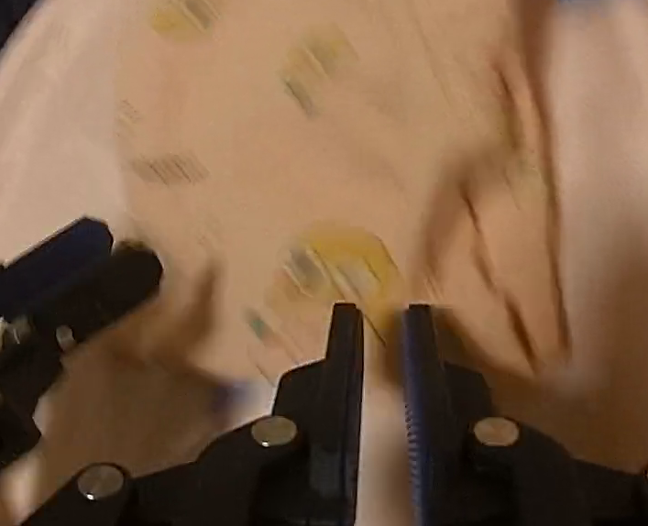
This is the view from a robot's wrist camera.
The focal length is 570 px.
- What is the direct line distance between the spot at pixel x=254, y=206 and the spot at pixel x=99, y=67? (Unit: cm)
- Approximately 24.1 centimeters.
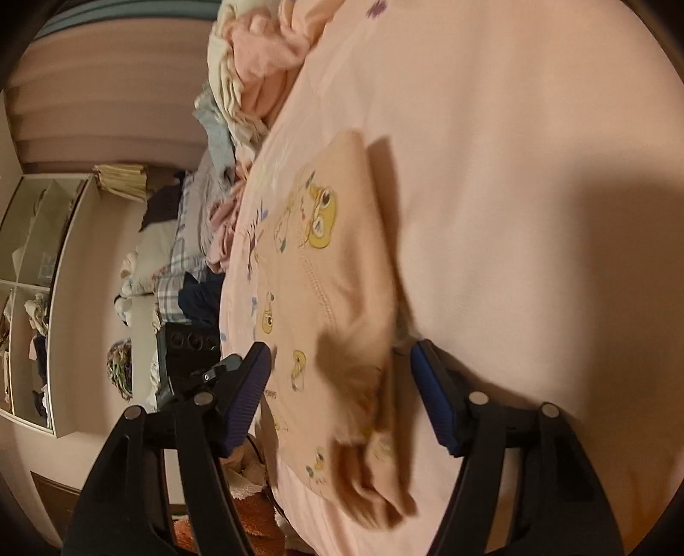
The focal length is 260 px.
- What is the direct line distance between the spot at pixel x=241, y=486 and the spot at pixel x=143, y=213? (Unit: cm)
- Approximately 186.4 centimeters.
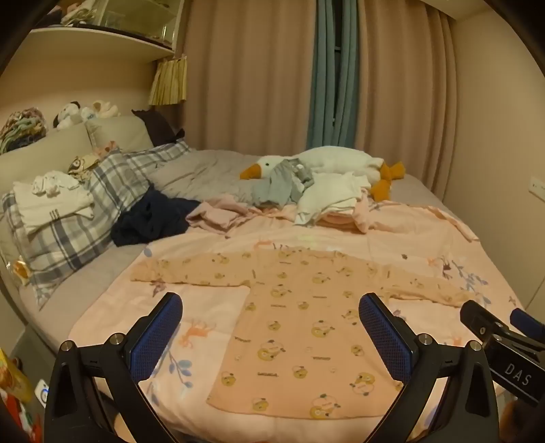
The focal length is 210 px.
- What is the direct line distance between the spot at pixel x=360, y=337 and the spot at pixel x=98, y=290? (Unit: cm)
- Approximately 65.8 centimeters.
